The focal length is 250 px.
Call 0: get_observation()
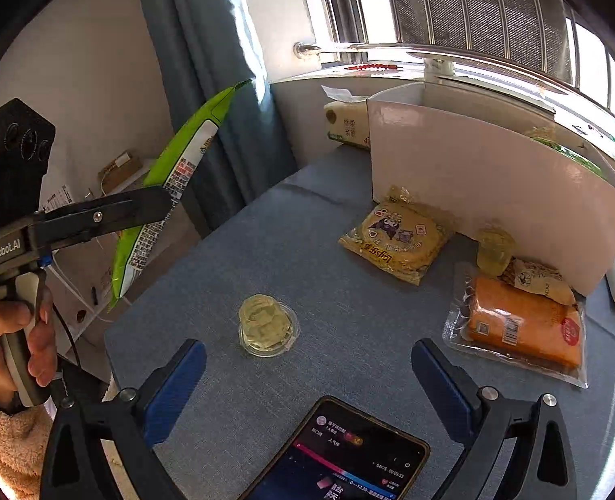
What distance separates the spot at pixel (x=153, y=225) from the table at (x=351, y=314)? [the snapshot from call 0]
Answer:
roughly 14.7 cm
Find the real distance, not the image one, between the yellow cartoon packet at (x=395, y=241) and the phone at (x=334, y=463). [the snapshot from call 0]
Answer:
roughly 17.5 cm
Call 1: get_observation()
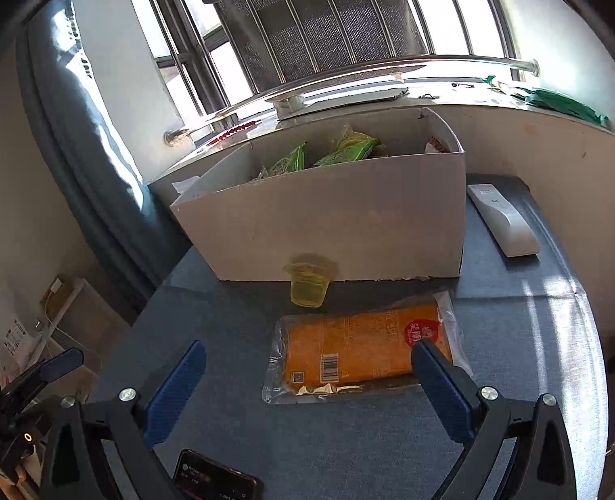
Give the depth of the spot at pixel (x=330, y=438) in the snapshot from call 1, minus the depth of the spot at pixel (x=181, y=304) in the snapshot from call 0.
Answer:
-8.6 cm
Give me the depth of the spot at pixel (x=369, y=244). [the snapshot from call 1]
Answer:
roughly 20.7 cm
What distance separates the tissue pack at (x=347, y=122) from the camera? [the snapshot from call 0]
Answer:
roughly 37.7 cm
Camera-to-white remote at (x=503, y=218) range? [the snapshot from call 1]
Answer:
roughly 20.5 cm
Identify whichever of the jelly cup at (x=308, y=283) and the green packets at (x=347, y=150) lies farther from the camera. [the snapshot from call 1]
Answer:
the green packets
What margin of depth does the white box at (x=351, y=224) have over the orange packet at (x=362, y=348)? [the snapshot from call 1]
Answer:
roughly 2.9 cm
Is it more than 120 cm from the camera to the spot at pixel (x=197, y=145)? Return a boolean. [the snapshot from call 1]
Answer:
false
